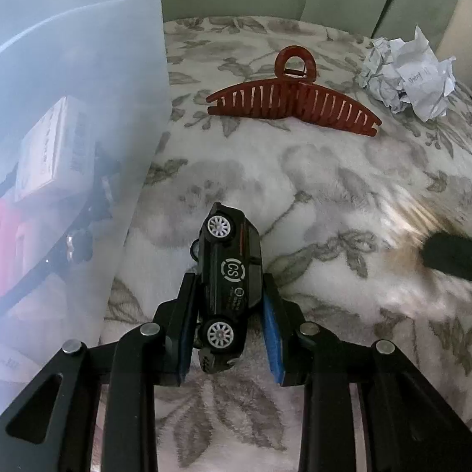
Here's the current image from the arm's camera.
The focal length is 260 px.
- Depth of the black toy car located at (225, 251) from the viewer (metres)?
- Roughly 0.106 metres from the viewpoint.
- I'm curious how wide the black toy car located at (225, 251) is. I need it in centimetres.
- 2.6 centimetres or so.
